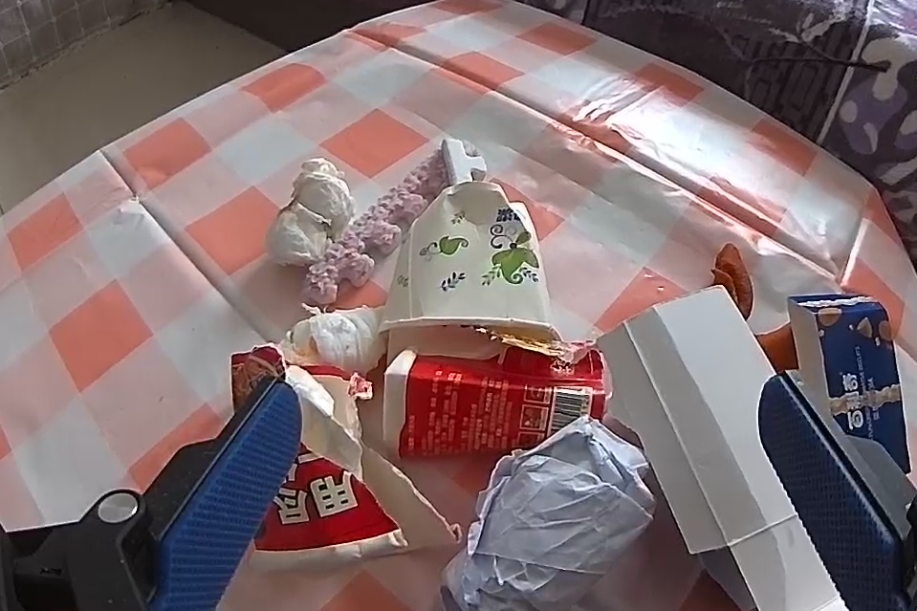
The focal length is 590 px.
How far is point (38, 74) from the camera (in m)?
0.917
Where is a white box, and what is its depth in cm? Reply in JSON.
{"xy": [687, 363], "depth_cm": 22.5}
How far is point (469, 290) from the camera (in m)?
0.262
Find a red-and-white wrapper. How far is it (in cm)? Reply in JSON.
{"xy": [444, 406], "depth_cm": 22.5}
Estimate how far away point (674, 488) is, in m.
0.197
